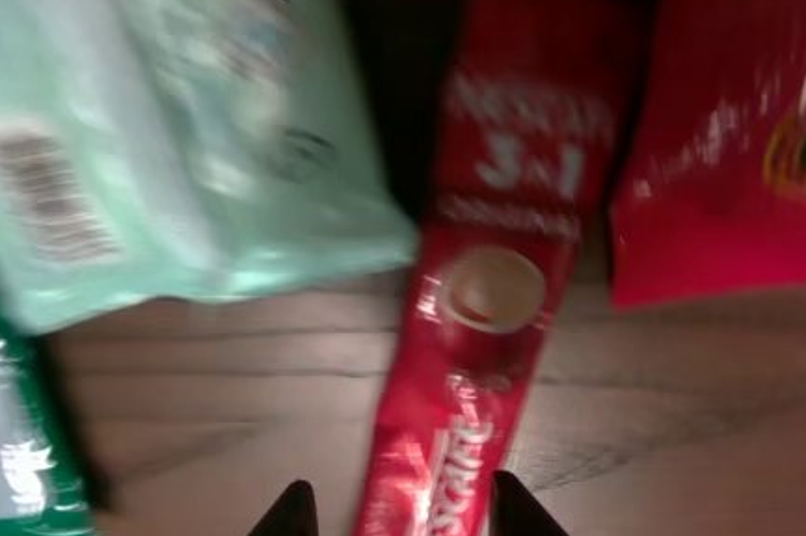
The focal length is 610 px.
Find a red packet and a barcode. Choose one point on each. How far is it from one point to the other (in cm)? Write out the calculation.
Red packet: at (553, 40), depth ≈ 9.3 cm
Barcode: at (25, 151), depth ≈ 9.9 cm
Offset in the image plane ≈ 8.7 cm
Depth offset = 9.9 − 9.3 = 0.6 cm
Distance = √(offset in the image plane² + depth offset²) = √(8.7² + 0.6²) = 8.7 cm
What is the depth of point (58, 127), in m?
0.095
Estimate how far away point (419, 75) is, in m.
0.107
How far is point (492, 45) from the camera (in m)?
0.094
